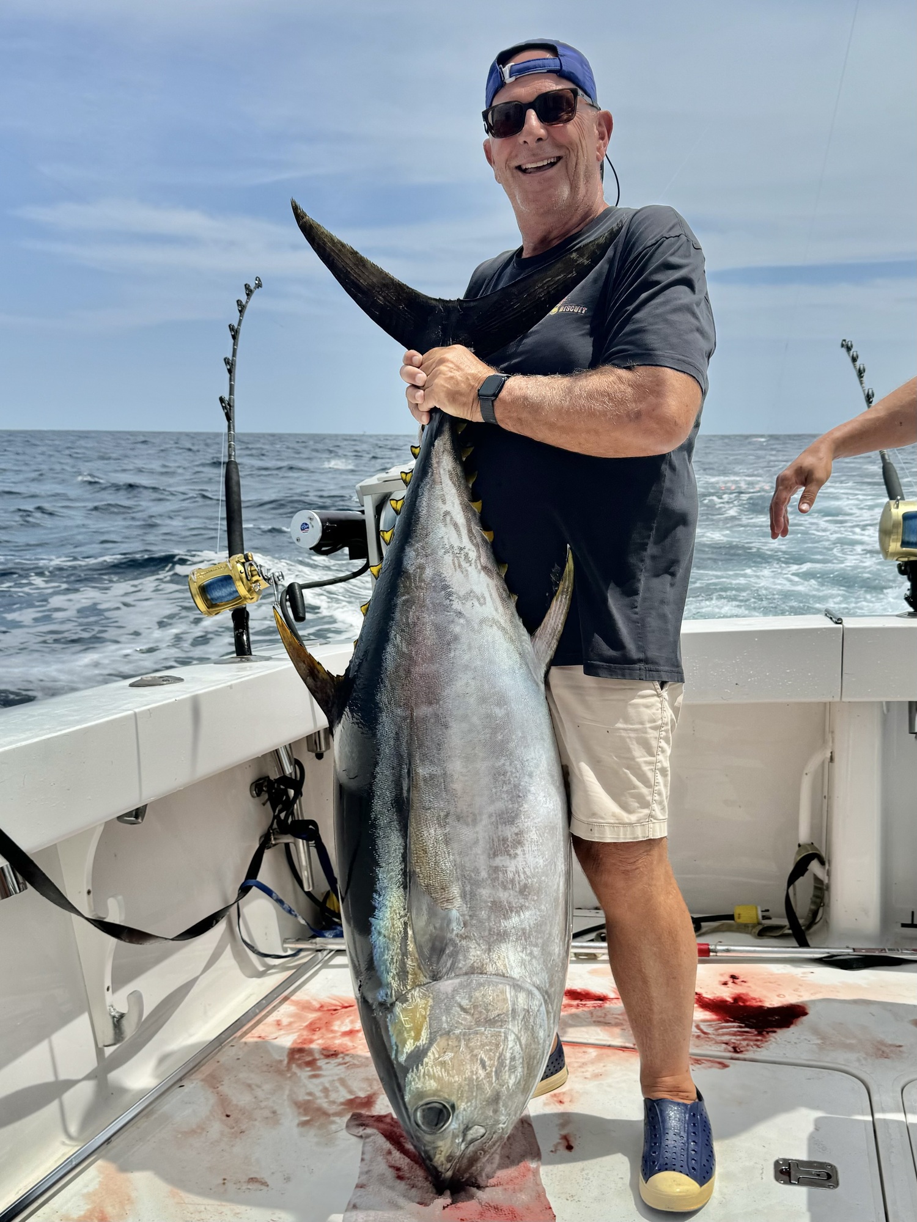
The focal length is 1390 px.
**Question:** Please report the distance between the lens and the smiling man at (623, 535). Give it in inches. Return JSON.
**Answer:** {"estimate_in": 80.8}

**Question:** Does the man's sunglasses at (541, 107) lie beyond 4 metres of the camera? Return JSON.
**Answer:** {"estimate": false}

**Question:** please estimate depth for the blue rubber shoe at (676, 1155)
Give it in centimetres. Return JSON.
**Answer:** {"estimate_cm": 206.0}

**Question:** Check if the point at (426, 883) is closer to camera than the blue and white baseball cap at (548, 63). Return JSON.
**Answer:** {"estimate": true}

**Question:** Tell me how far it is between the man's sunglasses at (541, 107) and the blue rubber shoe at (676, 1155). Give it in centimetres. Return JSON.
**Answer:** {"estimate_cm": 158.9}

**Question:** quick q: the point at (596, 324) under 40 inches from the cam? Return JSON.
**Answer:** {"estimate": false}

